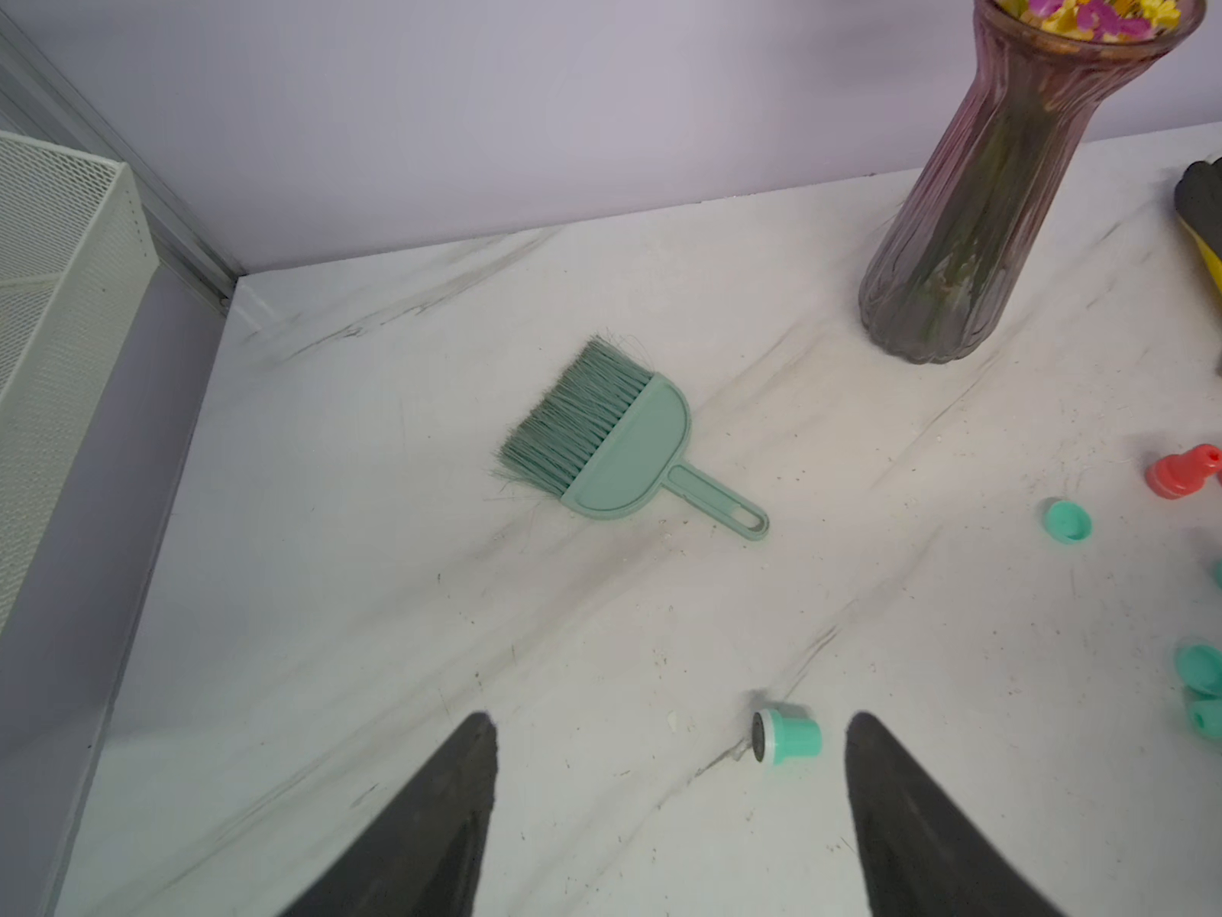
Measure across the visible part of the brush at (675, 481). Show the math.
Physical span ≈ 19.1 cm
Edge pixels: (542, 400), (764, 536)
Span in pixels = √((764 − 542)² + (536 − 400)²) = 260 px
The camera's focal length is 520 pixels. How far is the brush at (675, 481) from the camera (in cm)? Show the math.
Depth = focal length × physical span ÷ span in pixels = 520 × 19.1 ÷ 260 = 38.2 cm
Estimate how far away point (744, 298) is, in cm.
44.6
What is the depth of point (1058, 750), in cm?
29.0
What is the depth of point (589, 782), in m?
0.29
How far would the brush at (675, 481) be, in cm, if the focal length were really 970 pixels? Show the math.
Depth = focal length × physical span ÷ span in pixels = 970 × 19.1 ÷ 260 = 71.3 cm
